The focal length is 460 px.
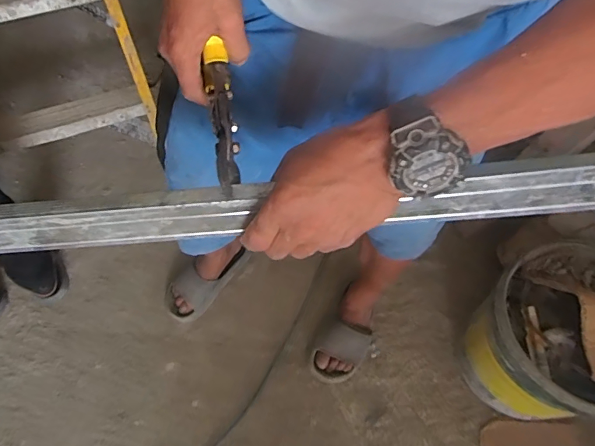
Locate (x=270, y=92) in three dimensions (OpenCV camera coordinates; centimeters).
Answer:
(-3.4, -15.0, 51.9)

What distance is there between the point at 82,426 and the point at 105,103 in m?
0.80

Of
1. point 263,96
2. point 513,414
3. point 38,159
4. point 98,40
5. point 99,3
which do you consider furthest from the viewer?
point 98,40

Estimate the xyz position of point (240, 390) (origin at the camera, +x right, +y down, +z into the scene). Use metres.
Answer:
(-0.140, 0.401, 1.087)

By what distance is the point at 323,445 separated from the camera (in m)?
1.05

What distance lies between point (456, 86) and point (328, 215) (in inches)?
4.92

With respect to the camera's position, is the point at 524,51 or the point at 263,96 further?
the point at 263,96

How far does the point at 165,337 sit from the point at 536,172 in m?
0.95

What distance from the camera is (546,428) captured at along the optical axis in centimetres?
109.0

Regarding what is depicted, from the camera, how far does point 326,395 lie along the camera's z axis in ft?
3.61

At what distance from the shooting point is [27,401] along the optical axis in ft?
3.34

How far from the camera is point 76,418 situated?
3.317ft

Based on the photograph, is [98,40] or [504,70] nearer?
[504,70]

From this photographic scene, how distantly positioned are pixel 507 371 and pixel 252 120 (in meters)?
0.73

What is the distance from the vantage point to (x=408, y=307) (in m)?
1.21

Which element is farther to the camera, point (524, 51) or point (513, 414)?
point (513, 414)

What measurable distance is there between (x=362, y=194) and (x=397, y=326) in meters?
0.91

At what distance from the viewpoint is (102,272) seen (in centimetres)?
120.5

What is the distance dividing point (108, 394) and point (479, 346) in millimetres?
848

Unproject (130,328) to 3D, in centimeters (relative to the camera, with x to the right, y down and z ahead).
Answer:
(-43.3, 27.2, 113.0)

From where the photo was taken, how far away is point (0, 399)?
1009mm

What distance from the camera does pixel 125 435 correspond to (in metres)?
1.01

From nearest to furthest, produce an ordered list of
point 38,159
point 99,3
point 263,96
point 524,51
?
point 524,51
point 263,96
point 99,3
point 38,159
